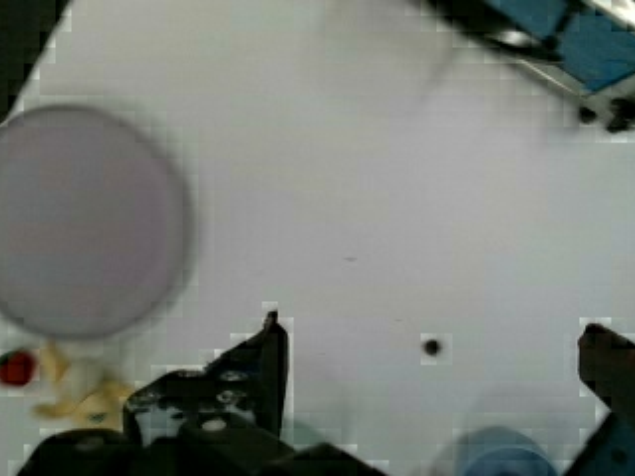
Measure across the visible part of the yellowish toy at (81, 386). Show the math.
Actual size ≈ 5.1 cm
Opposite edges: (72, 419), (90, 360)
Size in the image = √((90 - 72)² + (419 - 360)²) = 62 px
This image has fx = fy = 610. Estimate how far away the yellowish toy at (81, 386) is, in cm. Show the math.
Distance from the camera = focal length · actual size / size in the image = 610 · 5.1 / 62 = 50.2 cm
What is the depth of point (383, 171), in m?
0.541
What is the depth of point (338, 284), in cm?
53.6
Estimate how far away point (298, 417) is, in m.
0.518
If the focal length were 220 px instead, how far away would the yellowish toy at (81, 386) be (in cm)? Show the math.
Distance from the camera = focal length · actual size / size in the image = 220 · 5.1 / 62 = 18.1 cm
